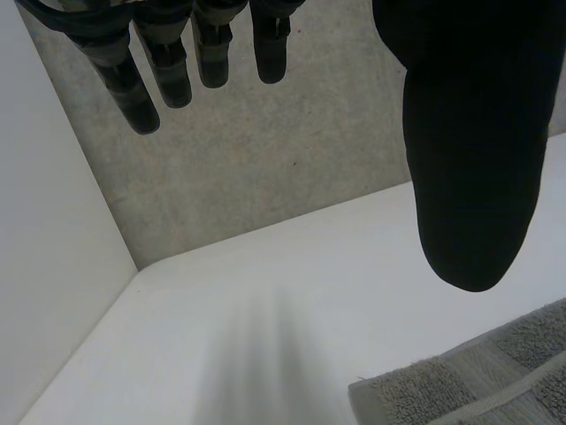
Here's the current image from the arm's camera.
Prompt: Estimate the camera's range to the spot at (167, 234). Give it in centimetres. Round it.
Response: 68 centimetres.

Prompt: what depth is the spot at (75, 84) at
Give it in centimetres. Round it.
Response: 60 centimetres.

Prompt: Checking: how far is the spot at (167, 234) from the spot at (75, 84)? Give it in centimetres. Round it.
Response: 31 centimetres.

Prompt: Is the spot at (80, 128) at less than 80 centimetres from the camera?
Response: Yes.

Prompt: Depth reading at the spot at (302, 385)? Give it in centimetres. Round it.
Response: 27 centimetres.

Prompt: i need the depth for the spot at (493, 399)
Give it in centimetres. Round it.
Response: 21 centimetres.

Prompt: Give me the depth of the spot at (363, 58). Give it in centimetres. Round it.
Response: 62 centimetres.

